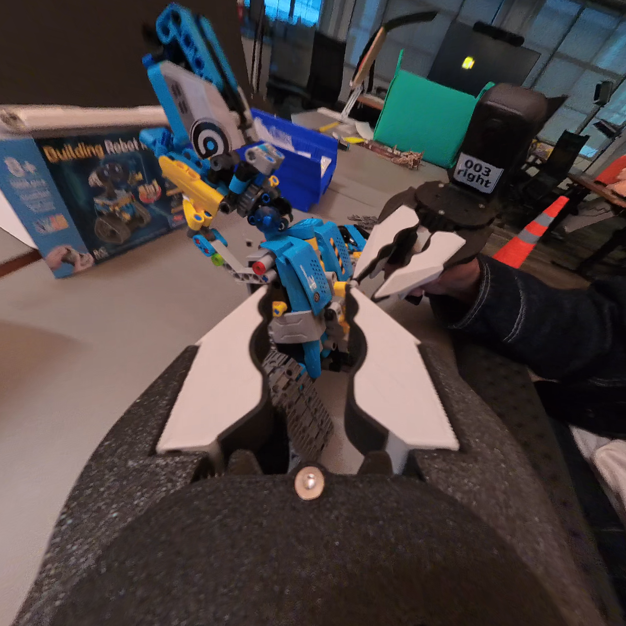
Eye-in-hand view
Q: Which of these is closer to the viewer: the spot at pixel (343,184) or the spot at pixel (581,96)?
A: The spot at pixel (343,184).
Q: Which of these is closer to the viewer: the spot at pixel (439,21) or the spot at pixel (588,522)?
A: The spot at pixel (588,522).
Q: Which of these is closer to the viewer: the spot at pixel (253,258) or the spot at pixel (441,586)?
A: The spot at pixel (441,586).
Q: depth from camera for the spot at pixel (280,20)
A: About 438.9 cm.
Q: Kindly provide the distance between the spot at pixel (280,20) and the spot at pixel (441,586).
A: Looks like 659.9 cm.
